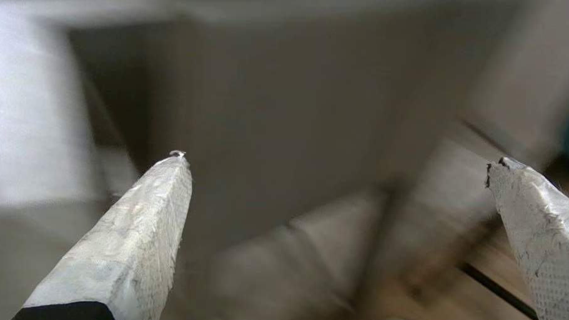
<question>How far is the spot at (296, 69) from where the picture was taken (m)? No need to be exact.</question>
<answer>0.26 metres</answer>
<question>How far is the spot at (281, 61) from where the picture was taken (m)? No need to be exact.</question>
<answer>0.25 metres</answer>
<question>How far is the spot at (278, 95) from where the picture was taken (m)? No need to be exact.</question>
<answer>0.27 metres</answer>
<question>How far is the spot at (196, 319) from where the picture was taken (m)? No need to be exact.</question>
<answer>0.45 metres</answer>
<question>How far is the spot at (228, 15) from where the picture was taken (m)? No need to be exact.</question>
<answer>0.22 metres</answer>
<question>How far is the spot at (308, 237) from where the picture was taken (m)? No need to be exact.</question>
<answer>1.10 metres</answer>
